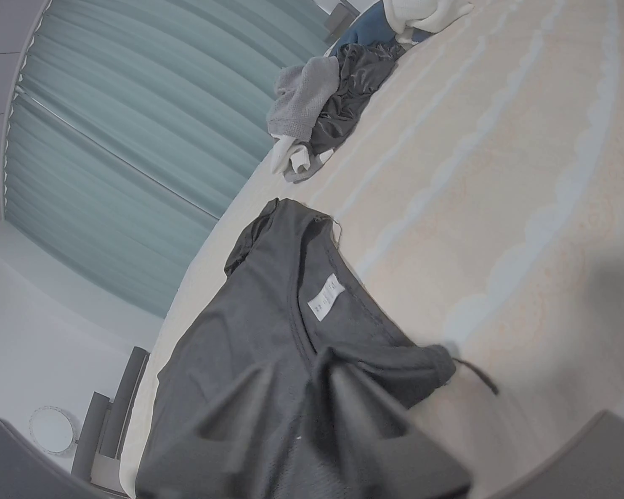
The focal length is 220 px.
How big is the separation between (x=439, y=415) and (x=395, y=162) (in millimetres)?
189

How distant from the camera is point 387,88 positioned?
0.963 ft

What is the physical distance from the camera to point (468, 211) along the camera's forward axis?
4.25 inches

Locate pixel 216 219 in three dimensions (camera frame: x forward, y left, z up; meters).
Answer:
(1.734, 0.804, 0.257)

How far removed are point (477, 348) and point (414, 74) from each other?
34.7cm

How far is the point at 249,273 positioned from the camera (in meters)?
0.311

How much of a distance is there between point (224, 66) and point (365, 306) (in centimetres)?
169.9

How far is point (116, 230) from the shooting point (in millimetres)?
1561

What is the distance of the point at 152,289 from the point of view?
2.034m

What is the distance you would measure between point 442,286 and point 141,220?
218.1cm

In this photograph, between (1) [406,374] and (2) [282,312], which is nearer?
(1) [406,374]

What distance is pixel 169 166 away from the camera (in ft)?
4.615

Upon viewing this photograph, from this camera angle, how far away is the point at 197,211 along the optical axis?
1.662 metres

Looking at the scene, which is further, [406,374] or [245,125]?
[245,125]

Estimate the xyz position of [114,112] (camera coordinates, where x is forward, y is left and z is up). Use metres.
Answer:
(1.045, 1.431, 1.017)

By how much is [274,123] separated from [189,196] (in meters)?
1.594

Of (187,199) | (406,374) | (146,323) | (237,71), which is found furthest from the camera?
(146,323)

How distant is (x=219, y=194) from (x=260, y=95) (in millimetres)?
804

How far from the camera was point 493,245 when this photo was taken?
8.9 cm

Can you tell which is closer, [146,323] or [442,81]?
[442,81]

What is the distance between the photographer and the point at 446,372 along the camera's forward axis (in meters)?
0.072

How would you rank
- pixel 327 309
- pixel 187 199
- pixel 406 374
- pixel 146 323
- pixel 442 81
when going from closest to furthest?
pixel 406 374 < pixel 327 309 < pixel 442 81 < pixel 187 199 < pixel 146 323

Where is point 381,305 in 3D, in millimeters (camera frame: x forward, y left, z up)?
(125, -42, -33)
